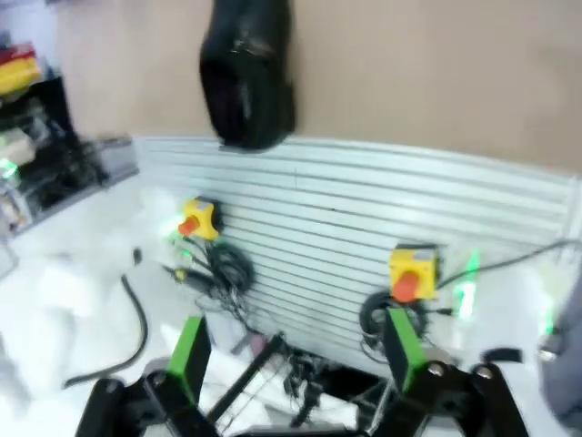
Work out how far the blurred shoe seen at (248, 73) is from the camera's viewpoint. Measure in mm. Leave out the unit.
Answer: 324
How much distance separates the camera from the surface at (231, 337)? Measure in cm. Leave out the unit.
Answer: 103.8
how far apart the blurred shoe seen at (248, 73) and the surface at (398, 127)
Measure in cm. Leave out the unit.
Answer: 17.4
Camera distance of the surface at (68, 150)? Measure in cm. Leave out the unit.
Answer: 225.3
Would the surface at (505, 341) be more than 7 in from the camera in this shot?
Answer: yes
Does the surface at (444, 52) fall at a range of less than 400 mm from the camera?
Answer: yes
